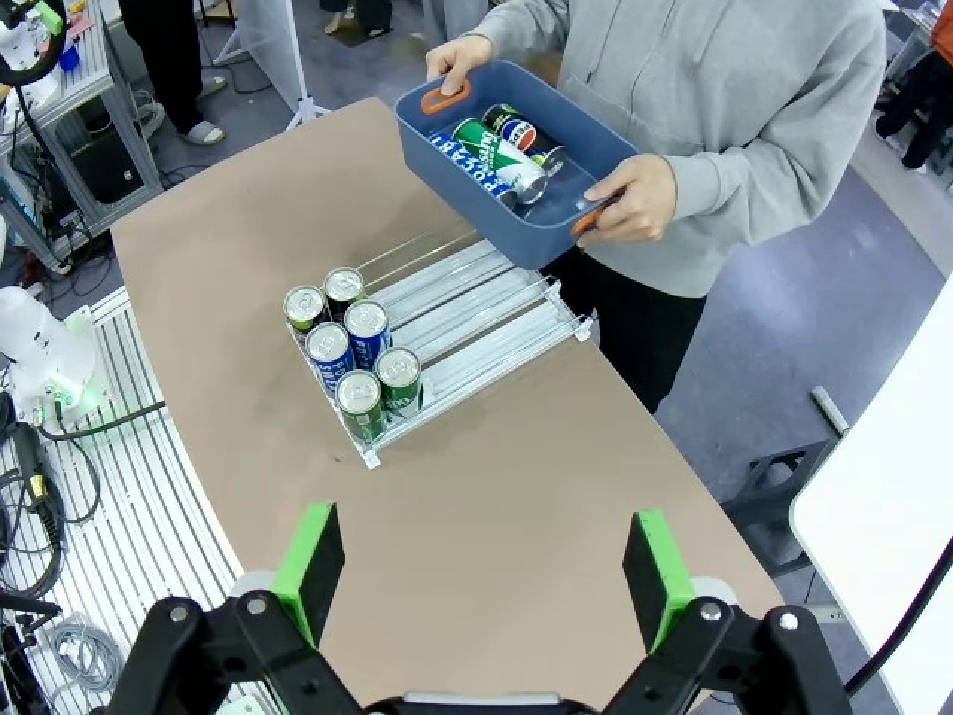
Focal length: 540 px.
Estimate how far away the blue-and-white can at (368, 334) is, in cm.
63.2
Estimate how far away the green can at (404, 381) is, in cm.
62.5
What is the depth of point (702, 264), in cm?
75.6
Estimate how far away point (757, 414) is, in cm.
177.8
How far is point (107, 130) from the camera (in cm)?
177.3
